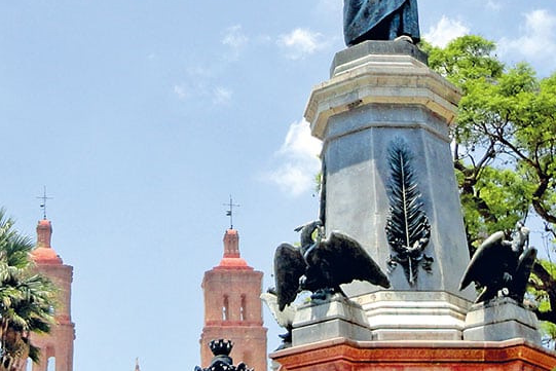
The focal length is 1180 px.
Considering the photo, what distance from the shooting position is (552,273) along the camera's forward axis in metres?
21.6

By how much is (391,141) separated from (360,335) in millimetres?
2041

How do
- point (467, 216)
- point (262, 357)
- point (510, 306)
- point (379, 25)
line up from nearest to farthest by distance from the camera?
point (510, 306), point (379, 25), point (467, 216), point (262, 357)

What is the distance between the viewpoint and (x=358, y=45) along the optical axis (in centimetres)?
1087

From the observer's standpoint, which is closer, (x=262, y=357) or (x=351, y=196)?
(x=351, y=196)

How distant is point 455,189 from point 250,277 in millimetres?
64749

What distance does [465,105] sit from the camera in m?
20.5

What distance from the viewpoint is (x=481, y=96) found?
20548 mm

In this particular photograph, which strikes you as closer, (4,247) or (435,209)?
(435,209)

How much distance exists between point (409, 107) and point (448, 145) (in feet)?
1.90

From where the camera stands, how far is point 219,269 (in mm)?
74469

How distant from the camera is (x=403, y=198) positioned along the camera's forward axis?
9890mm

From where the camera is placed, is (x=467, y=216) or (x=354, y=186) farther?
(x=467, y=216)

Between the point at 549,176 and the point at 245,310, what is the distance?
5422cm

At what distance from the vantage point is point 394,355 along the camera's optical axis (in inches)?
345

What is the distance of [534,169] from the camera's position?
20721 millimetres

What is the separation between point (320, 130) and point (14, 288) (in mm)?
13515

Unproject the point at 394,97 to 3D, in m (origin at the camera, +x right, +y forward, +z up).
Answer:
(1.02, 10.34, 0.78)

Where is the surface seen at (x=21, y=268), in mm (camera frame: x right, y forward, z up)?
(-5179, 23674, -1678)

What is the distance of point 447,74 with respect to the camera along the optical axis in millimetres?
21987

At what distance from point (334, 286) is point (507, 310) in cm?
132

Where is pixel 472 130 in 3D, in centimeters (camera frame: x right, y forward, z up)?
(342, 2089, 98)

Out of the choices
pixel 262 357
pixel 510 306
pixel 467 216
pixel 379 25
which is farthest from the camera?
pixel 262 357
